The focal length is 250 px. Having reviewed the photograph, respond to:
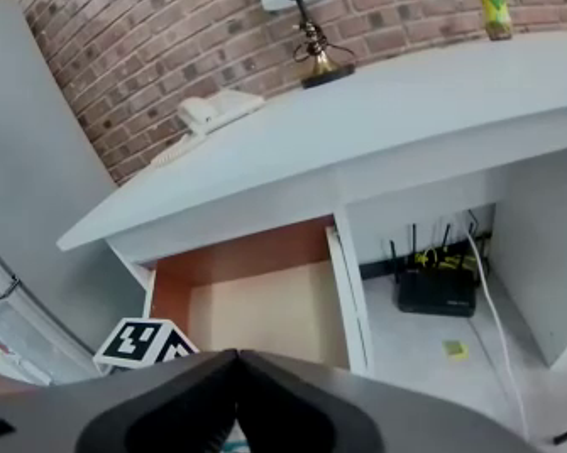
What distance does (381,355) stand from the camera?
747mm

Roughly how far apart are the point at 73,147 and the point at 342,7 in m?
0.91

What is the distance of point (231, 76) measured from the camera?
2.168 ft

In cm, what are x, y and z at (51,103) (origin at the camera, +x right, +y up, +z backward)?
(-71.8, 39.6, -55.3)

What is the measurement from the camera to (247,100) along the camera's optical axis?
0.53 meters

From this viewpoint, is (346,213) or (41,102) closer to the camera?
(346,213)

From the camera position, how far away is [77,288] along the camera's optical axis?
0.56 meters

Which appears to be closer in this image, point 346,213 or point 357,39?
point 346,213

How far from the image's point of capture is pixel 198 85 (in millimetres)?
673

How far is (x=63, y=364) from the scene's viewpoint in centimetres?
52.9

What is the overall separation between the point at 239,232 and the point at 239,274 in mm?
148

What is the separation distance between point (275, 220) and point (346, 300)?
0.379 ft

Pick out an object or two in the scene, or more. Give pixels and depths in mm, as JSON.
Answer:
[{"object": "router", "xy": [439, 288], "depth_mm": 821}]

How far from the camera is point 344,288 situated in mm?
275

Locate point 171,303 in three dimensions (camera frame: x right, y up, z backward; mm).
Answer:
(-186, -132, -392)

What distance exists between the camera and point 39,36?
0.52 metres

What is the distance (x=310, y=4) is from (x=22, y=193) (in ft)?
2.98

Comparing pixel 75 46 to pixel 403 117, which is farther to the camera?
pixel 75 46
